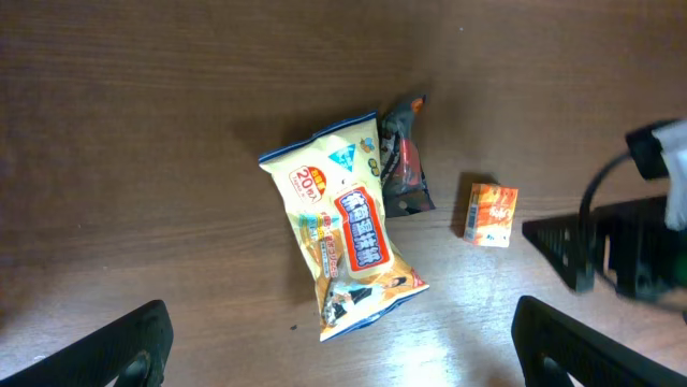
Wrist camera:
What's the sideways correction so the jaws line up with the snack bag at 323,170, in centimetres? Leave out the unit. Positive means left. 2.2
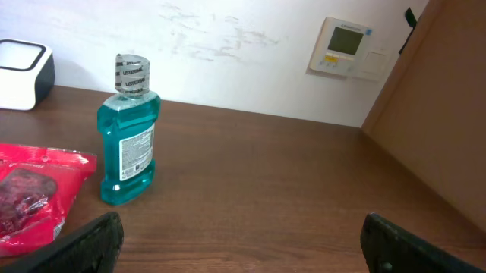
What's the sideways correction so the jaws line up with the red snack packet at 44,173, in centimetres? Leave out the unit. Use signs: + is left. 21.6
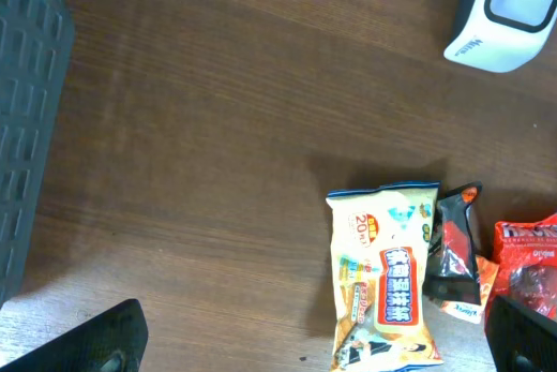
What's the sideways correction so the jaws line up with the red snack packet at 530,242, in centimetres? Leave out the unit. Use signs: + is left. -24.4
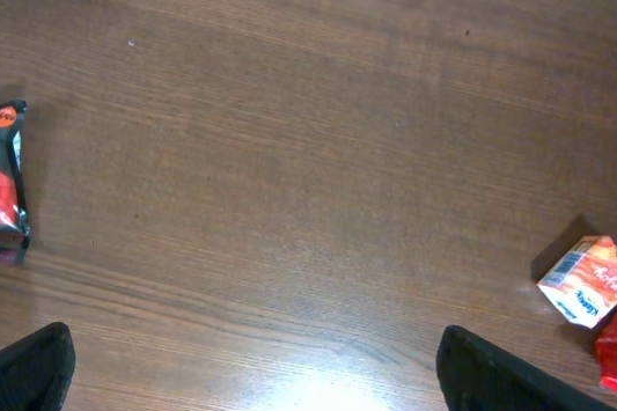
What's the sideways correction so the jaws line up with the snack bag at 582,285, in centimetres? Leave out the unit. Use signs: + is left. -31.6
